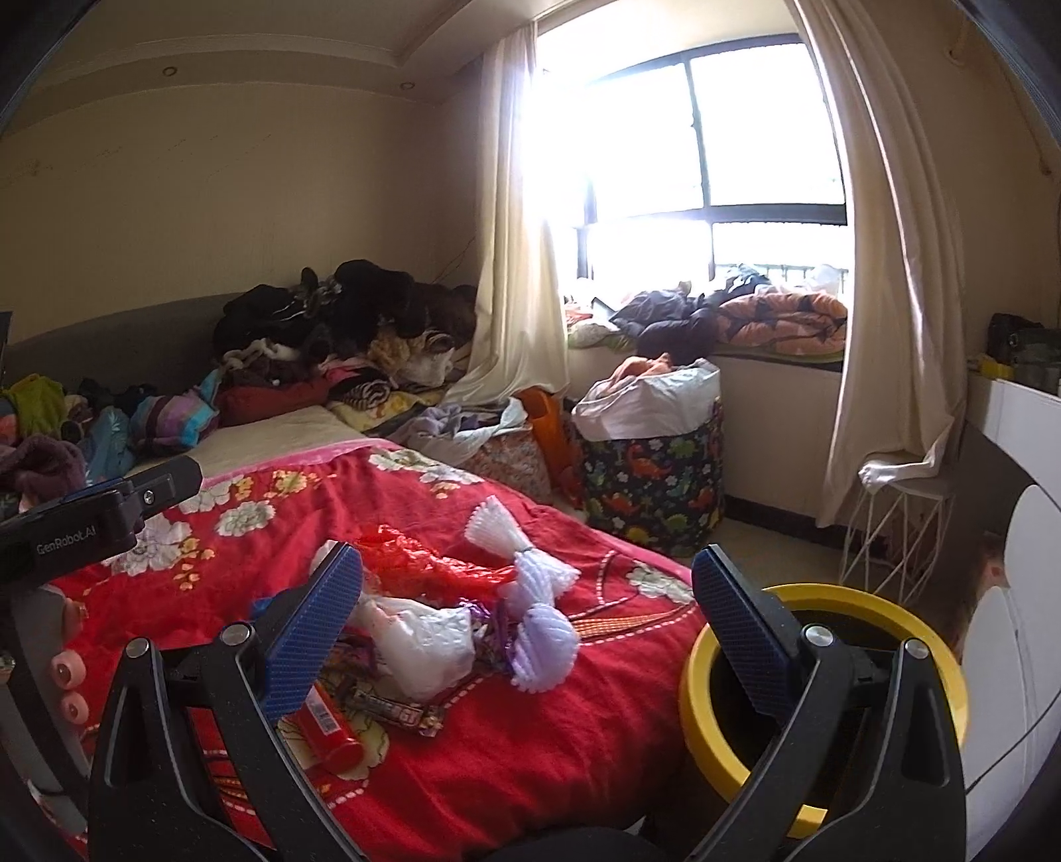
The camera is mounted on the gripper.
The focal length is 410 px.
the white plastic bag at (x=657, y=405) real width - 19.0 centimetres
the red floral blanket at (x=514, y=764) distance to camera - 19.6 centimetres
spatial distance the red floral blanket at (x=514, y=764) to the white plastic bag at (x=657, y=405) - 110.6 centimetres
camera depth of the white plastic bag at (x=657, y=405) - 118.3 centimetres
